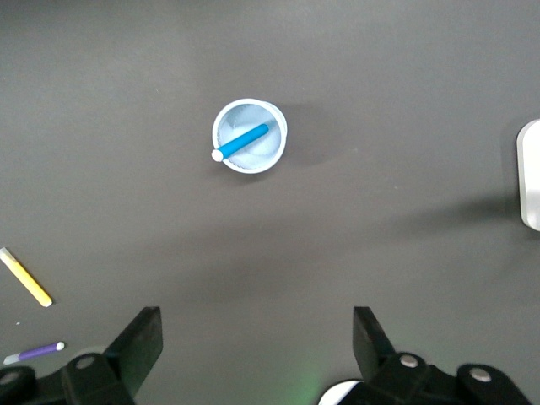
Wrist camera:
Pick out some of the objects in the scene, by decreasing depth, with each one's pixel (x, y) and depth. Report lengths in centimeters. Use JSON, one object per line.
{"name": "purple marker", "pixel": [56, 347], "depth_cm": 63.3}
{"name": "yellow marker", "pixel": [6, 256], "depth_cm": 58.7}
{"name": "white plastic object", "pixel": [238, 117], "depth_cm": 46.2}
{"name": "blue marker", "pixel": [223, 153], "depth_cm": 39.2}

